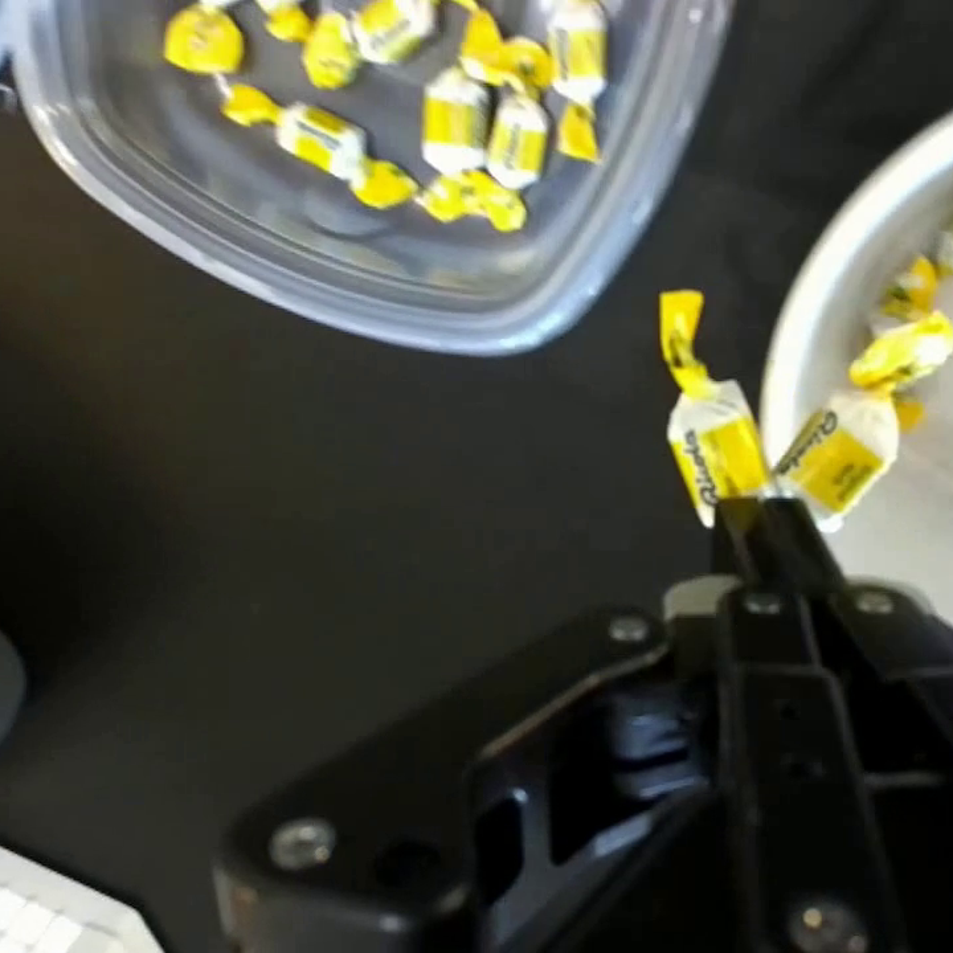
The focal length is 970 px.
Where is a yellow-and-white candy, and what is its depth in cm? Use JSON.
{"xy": [457, 97], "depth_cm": 27.9}
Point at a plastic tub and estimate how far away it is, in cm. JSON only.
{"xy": [433, 286], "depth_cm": 27.6}
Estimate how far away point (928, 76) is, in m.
0.276
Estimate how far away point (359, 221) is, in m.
0.296
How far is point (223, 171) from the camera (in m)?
0.294
